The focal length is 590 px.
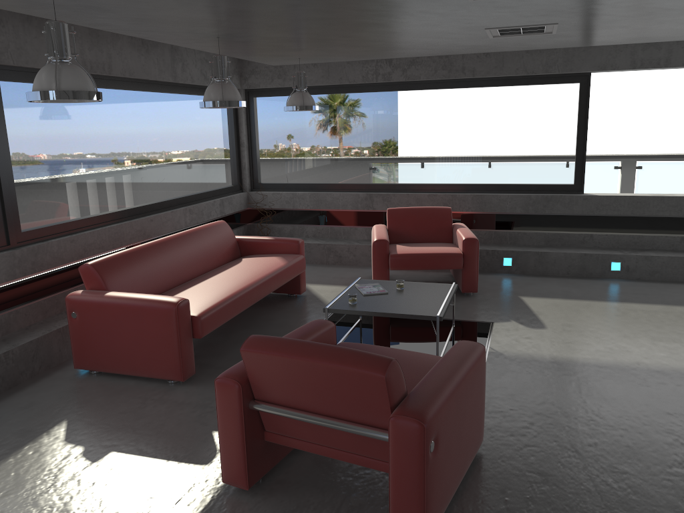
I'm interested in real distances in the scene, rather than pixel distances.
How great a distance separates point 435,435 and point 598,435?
158 cm

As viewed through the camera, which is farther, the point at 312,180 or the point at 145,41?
the point at 312,180

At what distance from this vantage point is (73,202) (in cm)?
573

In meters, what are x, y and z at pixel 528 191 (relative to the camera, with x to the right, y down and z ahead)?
(2.44, -0.85, 7.78)

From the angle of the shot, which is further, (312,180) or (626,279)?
(312,180)

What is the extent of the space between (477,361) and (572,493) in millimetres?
825

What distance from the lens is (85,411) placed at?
414 cm

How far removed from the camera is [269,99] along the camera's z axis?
8.67m

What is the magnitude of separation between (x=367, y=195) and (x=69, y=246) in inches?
162

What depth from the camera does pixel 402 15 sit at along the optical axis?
4.09 metres

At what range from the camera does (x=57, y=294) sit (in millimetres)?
5386

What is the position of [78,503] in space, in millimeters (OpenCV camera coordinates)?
(-1389, 1301, 3122)

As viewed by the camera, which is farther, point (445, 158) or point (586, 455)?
point (445, 158)

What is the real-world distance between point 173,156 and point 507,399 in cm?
502

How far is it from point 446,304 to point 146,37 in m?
3.28

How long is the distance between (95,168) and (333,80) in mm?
3548

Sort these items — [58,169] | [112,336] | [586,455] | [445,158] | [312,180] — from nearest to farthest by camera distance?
1. [586,455]
2. [112,336]
3. [58,169]
4. [445,158]
5. [312,180]

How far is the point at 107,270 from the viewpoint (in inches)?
191

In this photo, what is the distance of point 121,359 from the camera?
4601 mm

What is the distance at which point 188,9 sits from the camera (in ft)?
12.1

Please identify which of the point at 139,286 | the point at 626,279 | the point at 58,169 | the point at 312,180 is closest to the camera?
the point at 139,286

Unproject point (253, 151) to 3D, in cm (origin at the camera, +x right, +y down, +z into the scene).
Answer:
(-132, -157, 887)

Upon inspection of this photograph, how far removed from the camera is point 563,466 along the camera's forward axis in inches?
131
